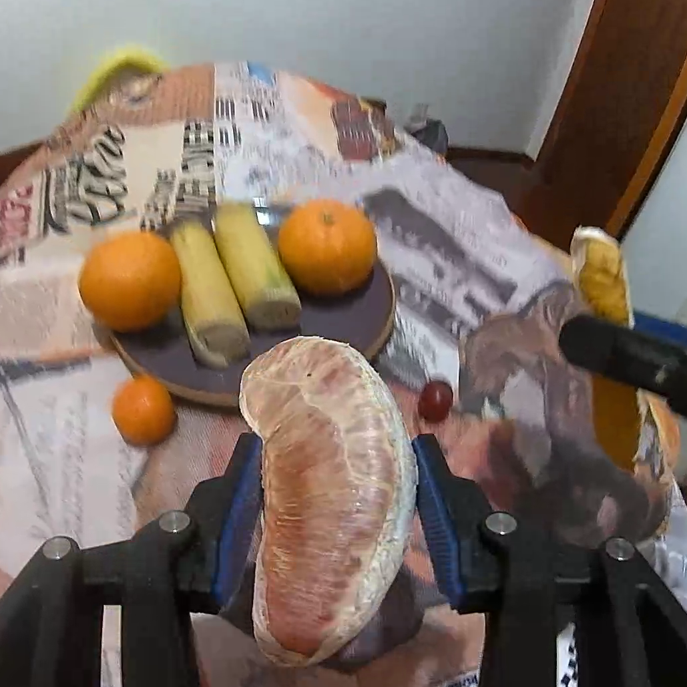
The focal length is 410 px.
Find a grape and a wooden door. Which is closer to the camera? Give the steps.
Grape: pixel (434, 399), depth ≈ 22.4 cm
Wooden door: pixel (639, 65), depth ≈ 122.3 cm
Depths: 22.4 < 122.3
Answer: grape
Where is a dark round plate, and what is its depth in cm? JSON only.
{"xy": [339, 325], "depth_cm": 26.9}
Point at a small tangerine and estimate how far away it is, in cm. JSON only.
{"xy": [143, 410], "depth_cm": 18.3}
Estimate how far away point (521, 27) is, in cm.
142.9
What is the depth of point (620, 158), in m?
1.540
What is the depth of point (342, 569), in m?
0.086
